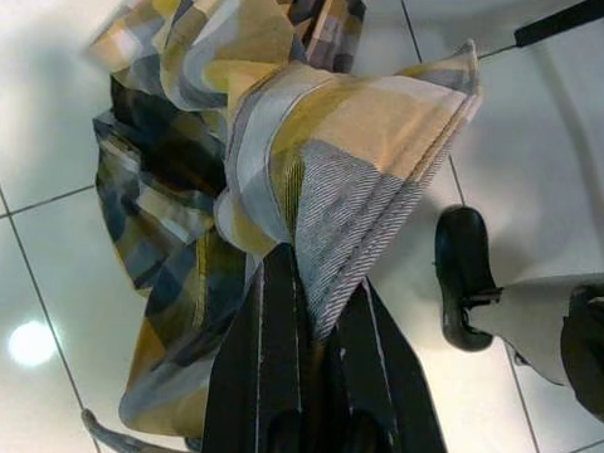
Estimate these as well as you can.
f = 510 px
Question: Quick check: how far is pixel (430, 159) from pixel (120, 254) (inches)?
Answer: About 24.4 in.

Question: Pixel (585, 405) or pixel (10, 173): which one is nearer the camera?
Answer: Pixel (585, 405).

Question: Tell me the distance from the camera to pixel (430, 159). Use inches.
Answer: About 3.3 in.

Question: Estimate the camera's range to pixel (578, 209). Use inches.
Answer: About 28.9 in.

Question: Which sits in front relative to the camera, pixel (414, 356) or pixel (110, 61)?
Answer: Pixel (414, 356).

Question: How far into the scene is pixel (120, 254), counting from the camera (inches)?
Answer: About 25.5 in.

